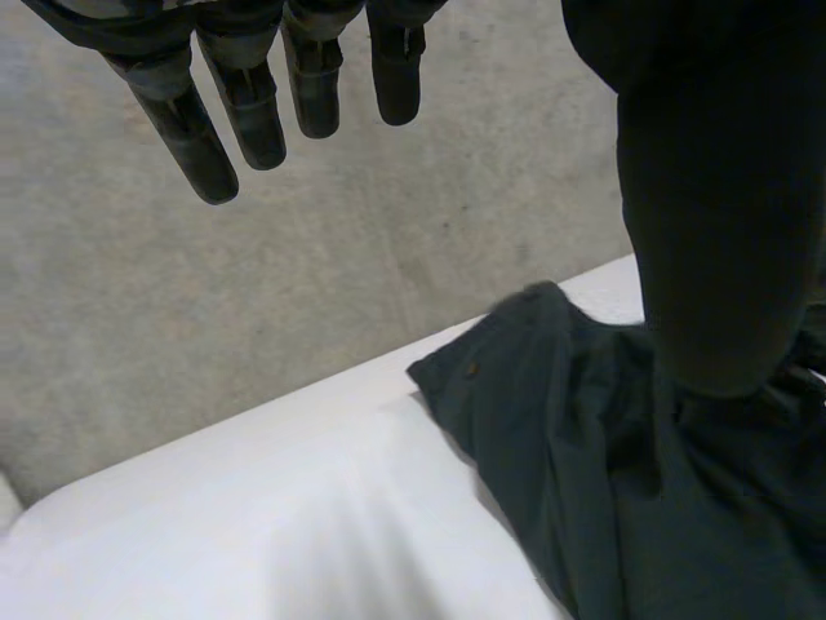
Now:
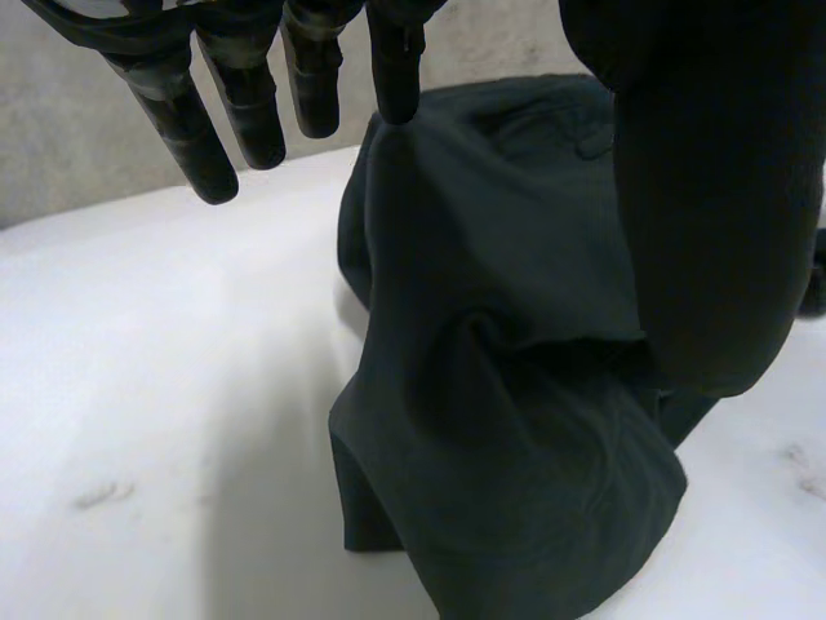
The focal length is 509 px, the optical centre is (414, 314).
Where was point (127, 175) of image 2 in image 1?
[155, 425]
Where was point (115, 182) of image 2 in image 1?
[144, 434]
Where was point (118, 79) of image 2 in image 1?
[145, 342]
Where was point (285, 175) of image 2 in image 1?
[309, 402]
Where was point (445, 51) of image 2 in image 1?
[441, 258]
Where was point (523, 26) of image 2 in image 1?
[507, 224]
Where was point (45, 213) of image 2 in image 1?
[76, 478]
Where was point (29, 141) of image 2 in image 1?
[62, 413]
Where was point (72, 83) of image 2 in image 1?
[104, 353]
